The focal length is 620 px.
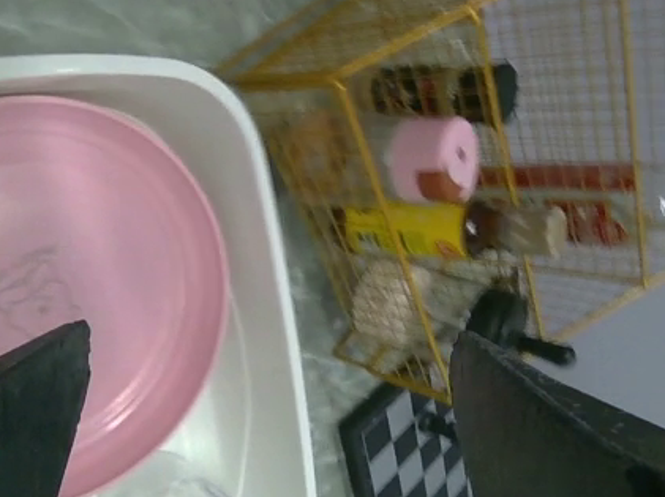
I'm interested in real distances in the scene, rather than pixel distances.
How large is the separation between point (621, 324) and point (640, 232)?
277 mm

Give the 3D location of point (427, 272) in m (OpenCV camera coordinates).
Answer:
(0.068, 0.017, 0.451)

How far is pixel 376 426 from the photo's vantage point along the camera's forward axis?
54.9cm

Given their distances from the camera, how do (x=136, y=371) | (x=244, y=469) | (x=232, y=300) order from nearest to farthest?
(x=136, y=371)
(x=232, y=300)
(x=244, y=469)

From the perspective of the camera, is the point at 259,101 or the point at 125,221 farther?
the point at 259,101

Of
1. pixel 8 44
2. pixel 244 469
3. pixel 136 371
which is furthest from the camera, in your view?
pixel 244 469

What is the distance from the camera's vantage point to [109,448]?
1.046 feet

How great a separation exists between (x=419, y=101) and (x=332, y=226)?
0.333 ft

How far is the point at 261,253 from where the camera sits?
1.133 ft

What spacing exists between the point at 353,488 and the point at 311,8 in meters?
0.41

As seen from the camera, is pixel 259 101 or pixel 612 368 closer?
pixel 259 101

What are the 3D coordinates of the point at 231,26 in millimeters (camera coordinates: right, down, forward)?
(-65, -143, 398)

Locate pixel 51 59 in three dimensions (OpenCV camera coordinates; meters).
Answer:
(-0.112, -0.075, 0.240)

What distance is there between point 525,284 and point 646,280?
107 millimetres

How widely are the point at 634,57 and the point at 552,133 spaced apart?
97mm

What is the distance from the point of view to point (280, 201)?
45.3 cm

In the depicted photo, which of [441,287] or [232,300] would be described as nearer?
[232,300]

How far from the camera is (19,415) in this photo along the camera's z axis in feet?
0.35

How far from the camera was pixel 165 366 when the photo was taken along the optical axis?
34.7 centimetres

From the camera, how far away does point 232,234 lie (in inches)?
13.91

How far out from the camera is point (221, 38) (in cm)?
39.4

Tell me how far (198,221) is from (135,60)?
10.4 centimetres

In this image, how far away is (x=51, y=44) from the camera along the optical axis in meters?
0.31
